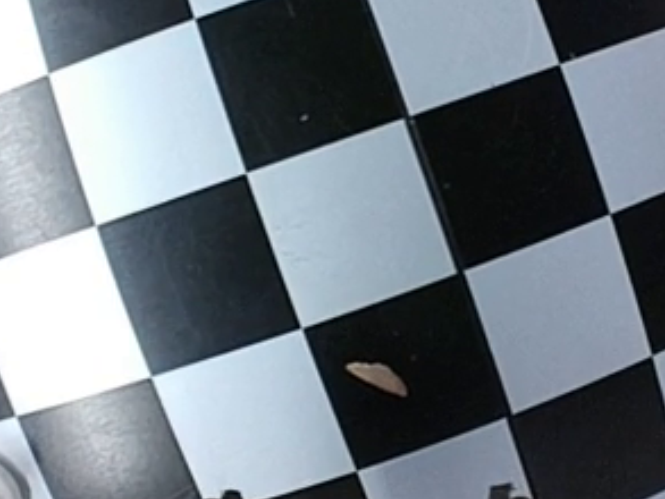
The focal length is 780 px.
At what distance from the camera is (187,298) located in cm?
14.9

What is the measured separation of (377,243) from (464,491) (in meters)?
0.05

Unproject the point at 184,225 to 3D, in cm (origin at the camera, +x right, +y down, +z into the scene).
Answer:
(-2.8, -0.4, 14.8)

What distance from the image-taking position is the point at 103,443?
0.499ft

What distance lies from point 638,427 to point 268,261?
84 mm

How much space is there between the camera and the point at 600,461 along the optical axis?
154 mm

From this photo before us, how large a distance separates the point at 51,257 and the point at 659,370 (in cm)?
12.5

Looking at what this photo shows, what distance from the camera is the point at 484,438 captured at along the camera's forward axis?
0.15 metres

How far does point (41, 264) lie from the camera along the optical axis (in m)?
0.15

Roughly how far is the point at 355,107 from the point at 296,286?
0.04 meters

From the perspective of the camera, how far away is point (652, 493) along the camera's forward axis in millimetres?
155

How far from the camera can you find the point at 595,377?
0.15m

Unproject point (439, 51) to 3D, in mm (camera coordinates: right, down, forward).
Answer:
(20, -38, 145)

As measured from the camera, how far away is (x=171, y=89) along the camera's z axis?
145 mm

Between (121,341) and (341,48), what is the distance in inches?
2.81

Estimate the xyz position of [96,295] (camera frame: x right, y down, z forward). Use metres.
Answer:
(-0.046, 0.010, 0.149)

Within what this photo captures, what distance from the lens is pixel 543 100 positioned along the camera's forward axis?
14.6cm

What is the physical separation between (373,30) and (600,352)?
0.08 meters
